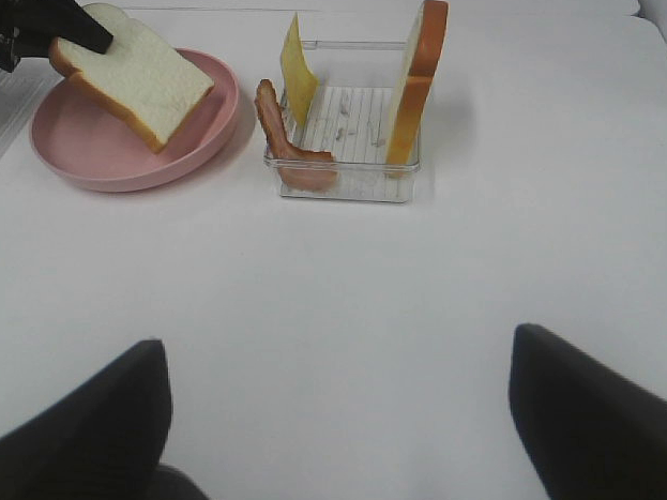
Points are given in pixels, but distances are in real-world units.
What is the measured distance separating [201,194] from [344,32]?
30.2cm

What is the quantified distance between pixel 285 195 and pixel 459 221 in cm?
15.7

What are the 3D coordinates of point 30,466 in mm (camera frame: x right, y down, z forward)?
(-40, 29, 73)

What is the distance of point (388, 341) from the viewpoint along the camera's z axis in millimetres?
393

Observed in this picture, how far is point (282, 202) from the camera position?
484 millimetres

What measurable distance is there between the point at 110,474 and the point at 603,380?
0.084m

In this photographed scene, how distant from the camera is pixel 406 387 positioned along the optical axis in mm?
371

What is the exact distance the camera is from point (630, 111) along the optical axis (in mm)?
538

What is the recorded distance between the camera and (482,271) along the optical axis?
42.7cm

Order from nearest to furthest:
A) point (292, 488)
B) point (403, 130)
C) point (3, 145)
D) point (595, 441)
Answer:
1. point (595, 441)
2. point (292, 488)
3. point (403, 130)
4. point (3, 145)

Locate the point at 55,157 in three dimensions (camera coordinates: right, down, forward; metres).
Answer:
(-0.266, -0.088, 0.512)

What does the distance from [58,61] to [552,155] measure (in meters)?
0.448

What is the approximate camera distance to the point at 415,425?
0.355 meters

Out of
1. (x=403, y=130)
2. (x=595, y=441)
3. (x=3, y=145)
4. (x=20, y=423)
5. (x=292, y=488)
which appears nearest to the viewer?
(x=595, y=441)

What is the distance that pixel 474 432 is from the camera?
35.0cm

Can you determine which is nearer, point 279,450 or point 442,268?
point 279,450

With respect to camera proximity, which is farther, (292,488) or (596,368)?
(292,488)

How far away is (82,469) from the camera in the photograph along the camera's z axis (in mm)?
83

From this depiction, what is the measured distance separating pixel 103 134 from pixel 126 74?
8.8 centimetres

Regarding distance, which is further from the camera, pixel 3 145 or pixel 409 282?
pixel 3 145

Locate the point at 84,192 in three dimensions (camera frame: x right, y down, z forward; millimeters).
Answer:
(-234, -54, 503)

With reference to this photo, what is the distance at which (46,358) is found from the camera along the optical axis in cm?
39.8

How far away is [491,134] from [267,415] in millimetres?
343
